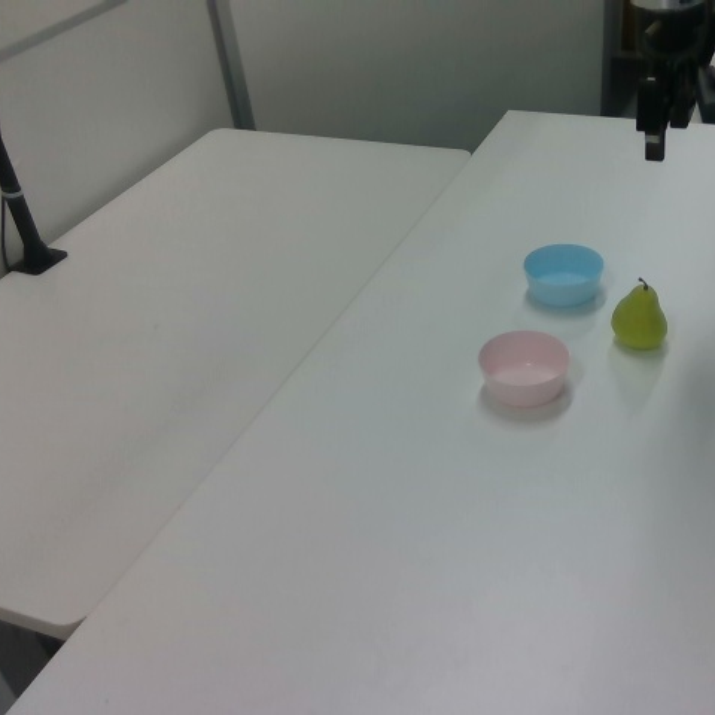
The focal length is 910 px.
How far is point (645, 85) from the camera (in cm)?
98.8
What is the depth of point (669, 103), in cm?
101.8
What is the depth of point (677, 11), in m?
0.97
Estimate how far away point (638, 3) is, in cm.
97.1
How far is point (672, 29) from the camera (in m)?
0.97
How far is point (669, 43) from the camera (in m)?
0.98
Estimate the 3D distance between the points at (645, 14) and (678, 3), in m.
0.05
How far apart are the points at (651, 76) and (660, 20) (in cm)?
5.9
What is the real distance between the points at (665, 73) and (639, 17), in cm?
6.6
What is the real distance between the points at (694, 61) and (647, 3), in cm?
14.4
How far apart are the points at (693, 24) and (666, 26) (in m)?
0.03
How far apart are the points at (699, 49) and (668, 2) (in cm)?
7.3
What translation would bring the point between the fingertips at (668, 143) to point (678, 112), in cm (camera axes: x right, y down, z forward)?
1.7, -4.2, 1.7
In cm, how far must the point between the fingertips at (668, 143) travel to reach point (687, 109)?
5.1
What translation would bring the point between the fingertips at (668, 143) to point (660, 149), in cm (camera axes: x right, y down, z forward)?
-1.9, 1.8, -4.6
